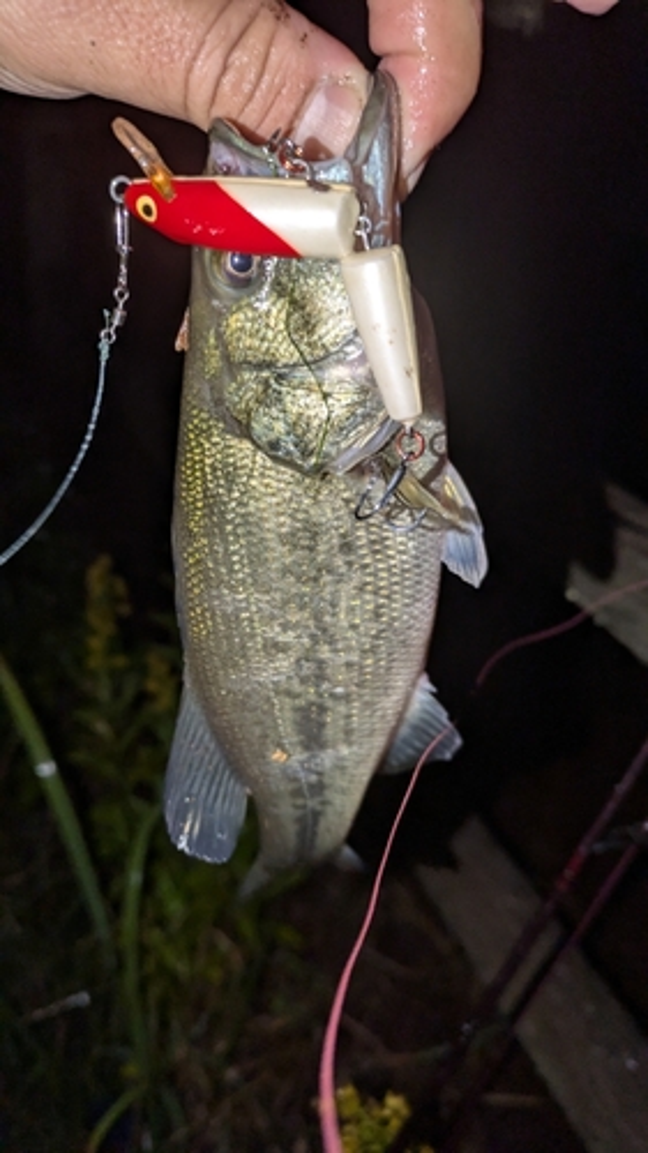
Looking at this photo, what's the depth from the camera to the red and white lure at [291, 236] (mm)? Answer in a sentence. In camera coordinates, the red and white lure at [291, 236] has a depth of 313 mm.
